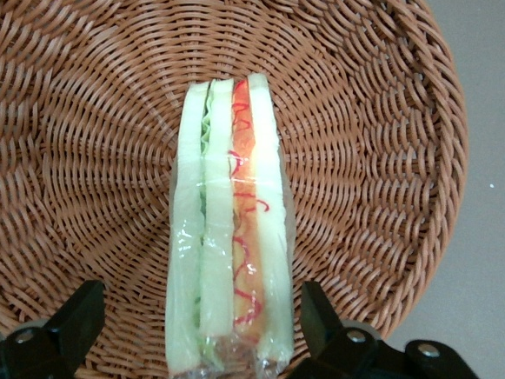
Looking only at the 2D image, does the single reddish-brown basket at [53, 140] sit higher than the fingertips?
yes

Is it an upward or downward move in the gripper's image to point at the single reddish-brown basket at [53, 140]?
up

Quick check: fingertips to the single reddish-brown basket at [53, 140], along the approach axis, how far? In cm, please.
approximately 6.5 centimeters

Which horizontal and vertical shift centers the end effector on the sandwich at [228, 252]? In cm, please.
right: 1.1 centimeters, up: 2.7 centimeters

